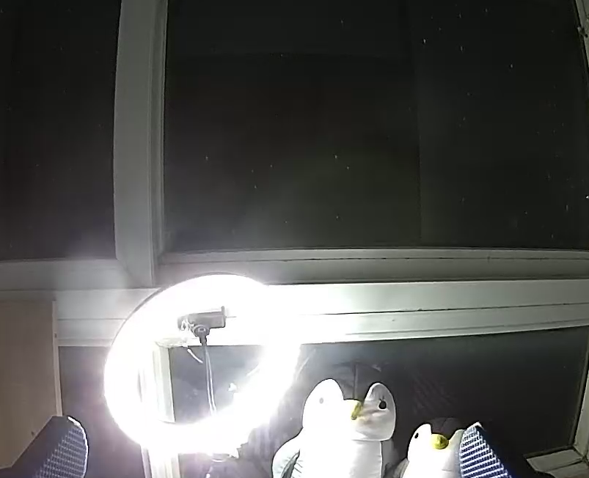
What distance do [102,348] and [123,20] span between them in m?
0.546

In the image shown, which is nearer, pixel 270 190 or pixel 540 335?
pixel 270 190

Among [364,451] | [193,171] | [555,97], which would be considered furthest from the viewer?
[555,97]

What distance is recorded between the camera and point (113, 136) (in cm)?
64.0

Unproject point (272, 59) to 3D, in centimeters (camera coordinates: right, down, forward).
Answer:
(-3.3, -29.9, 70.7)

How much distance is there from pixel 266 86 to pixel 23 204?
0.442 meters

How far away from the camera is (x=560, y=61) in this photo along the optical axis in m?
0.774

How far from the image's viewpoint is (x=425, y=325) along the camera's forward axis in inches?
27.45

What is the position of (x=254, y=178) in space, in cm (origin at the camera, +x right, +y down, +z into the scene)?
(-6.3, -9.6, 71.0)

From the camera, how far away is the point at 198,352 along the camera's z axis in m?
0.700

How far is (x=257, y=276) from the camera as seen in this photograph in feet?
2.280

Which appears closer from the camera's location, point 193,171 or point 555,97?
point 193,171

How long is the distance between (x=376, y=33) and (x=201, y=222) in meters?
0.445

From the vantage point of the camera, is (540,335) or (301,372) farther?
(540,335)

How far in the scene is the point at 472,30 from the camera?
74.7cm

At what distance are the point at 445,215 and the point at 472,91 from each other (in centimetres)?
23.9

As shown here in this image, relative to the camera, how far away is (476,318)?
0.707 m

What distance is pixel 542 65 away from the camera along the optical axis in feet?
2.520

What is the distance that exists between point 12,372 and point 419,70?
84.1 cm

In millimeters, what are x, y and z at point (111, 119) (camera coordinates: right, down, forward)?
(-284, -194, 654)

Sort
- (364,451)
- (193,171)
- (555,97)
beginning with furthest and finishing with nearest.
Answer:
(555,97) > (193,171) > (364,451)

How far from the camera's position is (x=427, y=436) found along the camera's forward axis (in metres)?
0.596

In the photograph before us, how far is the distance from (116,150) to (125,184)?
55 mm
